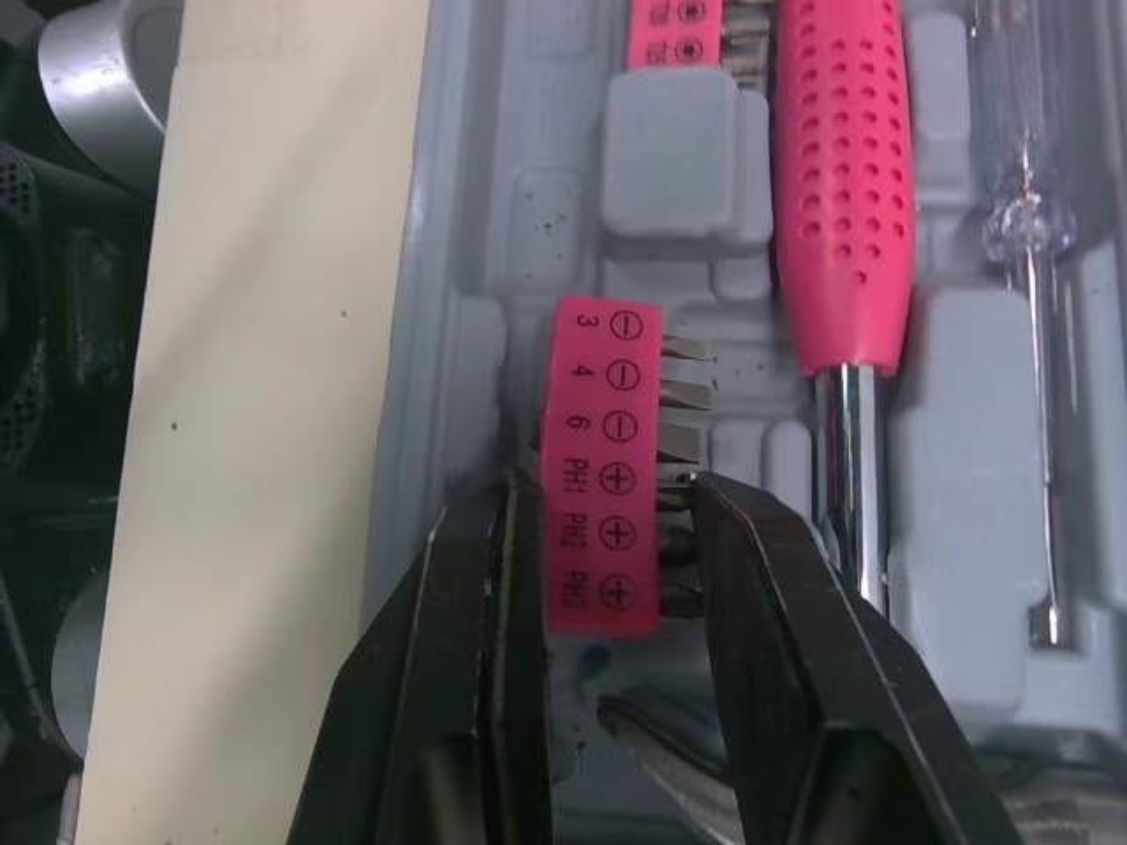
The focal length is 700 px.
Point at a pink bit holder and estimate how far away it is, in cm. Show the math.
Location: (608, 388)
Edge pixels: (600, 298), (600, 636)
Apparent size = 636 - 298 = 338 px
Real size ~ 4.8 cm
Depth = focal length * real size / apparent size = 700 * 4.8 / 338 = 9.9 cm
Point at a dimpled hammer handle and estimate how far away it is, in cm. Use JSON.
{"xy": [856, 176], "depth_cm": 10.4}
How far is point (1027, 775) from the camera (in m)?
0.094
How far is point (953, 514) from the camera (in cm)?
9.9
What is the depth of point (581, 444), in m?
0.096
